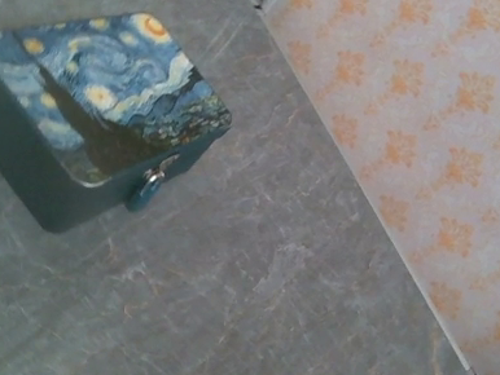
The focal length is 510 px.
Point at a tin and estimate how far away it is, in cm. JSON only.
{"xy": [53, 195], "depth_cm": 34.7}
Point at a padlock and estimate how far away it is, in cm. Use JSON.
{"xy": [147, 184], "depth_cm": 40.8}
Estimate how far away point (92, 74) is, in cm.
37.6
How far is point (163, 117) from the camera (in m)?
0.399
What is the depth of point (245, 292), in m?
0.465
